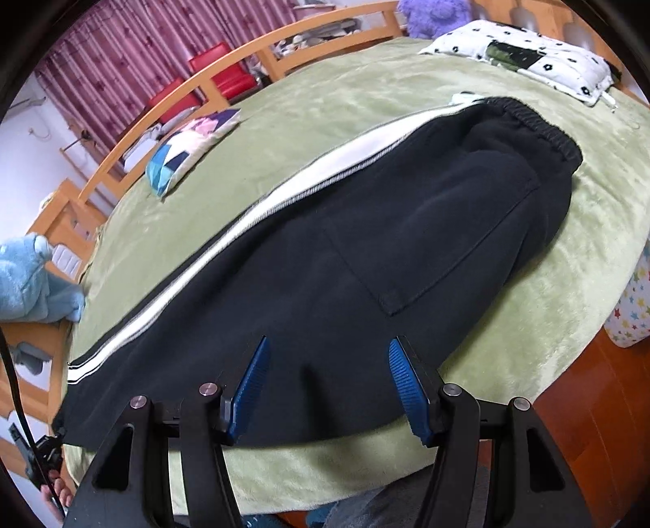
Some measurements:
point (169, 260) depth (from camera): 37.3 centimeters
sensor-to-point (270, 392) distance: 16.7 centimeters
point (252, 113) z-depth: 67.7 centimeters
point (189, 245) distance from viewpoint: 36.9 centimeters
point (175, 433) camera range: 6.0 centimeters
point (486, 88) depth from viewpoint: 32.9 centimeters
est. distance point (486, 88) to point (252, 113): 69.4 centimeters
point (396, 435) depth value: 14.4 centimeters
